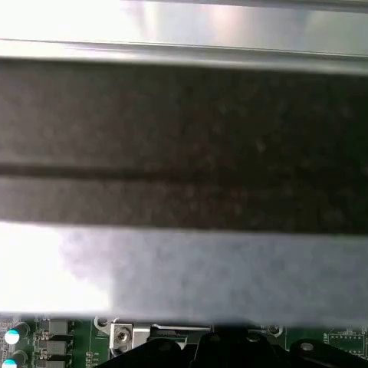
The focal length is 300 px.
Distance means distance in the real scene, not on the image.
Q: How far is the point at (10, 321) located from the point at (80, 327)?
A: ~0.038 m
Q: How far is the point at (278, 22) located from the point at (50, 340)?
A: ~0.240 m
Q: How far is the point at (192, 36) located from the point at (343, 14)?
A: ~0.105 m
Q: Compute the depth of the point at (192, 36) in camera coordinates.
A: ~0.208 m
